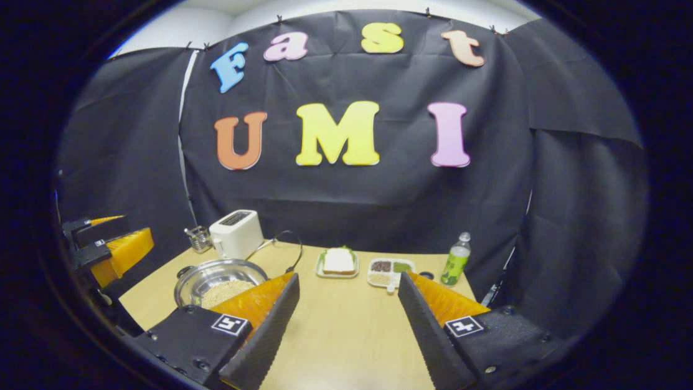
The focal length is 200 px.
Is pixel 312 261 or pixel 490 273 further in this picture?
pixel 490 273

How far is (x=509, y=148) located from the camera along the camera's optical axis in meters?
0.650

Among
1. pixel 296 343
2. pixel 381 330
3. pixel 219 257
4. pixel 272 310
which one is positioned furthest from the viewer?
pixel 219 257

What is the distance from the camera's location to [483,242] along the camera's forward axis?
767 mm

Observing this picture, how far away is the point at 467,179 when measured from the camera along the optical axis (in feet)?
2.401

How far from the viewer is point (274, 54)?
725mm

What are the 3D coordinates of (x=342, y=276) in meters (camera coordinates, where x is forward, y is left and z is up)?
(0.591, 0.012, -0.293)

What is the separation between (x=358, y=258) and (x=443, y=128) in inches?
26.80

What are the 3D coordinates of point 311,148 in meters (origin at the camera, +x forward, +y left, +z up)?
(0.837, 0.153, 0.228)

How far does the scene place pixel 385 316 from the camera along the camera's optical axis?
0.426 meters

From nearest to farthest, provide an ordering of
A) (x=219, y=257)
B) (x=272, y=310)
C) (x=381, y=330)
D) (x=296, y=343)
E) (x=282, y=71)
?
(x=272, y=310), (x=296, y=343), (x=381, y=330), (x=219, y=257), (x=282, y=71)

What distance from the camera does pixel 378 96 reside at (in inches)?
30.21

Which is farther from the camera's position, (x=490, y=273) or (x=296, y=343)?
(x=490, y=273)

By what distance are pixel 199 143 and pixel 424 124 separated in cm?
107.8

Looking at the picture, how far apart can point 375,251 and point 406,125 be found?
2.124 ft

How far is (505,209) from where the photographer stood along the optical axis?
27.49 inches

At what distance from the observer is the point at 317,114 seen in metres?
0.812

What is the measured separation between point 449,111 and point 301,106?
647mm

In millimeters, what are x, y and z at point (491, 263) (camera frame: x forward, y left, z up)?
(783, -752, -399)

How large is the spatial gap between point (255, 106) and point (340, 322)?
100.0cm

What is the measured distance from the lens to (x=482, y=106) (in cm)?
64.9

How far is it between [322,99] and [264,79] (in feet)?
1.065

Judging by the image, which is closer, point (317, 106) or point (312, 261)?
point (312, 261)
